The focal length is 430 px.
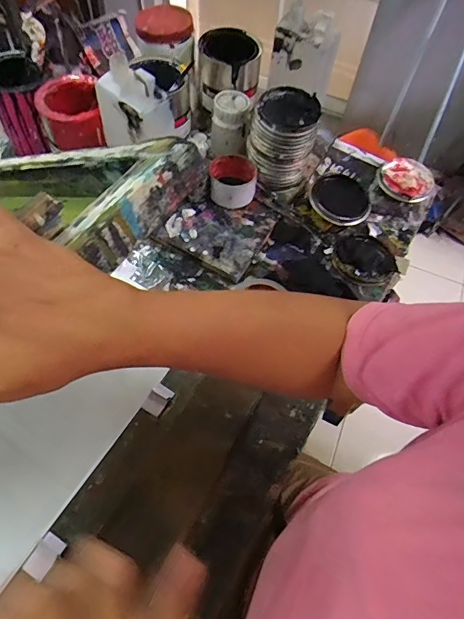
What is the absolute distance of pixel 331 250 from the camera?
716 millimetres

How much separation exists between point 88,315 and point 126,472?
13.45 inches

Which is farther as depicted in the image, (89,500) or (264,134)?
(264,134)

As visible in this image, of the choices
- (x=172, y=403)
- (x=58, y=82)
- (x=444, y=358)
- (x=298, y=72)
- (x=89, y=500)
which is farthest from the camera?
(x=298, y=72)

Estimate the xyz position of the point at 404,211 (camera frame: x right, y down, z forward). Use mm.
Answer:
(318, -179, 789)

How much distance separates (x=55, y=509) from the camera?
0.51 metres

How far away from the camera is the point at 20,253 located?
249 millimetres

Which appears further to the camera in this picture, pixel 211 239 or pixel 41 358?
pixel 211 239

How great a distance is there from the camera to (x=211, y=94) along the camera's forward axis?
2.549 feet

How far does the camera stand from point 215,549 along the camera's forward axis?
511 millimetres

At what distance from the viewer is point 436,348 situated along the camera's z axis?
31.0 centimetres

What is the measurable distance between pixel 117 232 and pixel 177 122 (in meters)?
0.47

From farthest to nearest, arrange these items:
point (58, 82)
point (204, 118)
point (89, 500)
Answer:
point (204, 118)
point (58, 82)
point (89, 500)

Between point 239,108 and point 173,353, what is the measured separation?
56.5cm

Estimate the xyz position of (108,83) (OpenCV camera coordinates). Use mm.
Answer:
(-164, -301, 569)

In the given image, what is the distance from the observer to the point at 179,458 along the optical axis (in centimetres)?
55.2

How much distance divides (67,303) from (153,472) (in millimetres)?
352

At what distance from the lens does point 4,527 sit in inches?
19.51

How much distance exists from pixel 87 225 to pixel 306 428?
398mm

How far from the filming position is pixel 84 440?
0.54m

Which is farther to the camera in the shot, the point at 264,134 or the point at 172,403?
the point at 264,134

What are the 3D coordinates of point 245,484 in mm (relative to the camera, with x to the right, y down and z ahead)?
(17, 222, 544)

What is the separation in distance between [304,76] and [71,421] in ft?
2.16
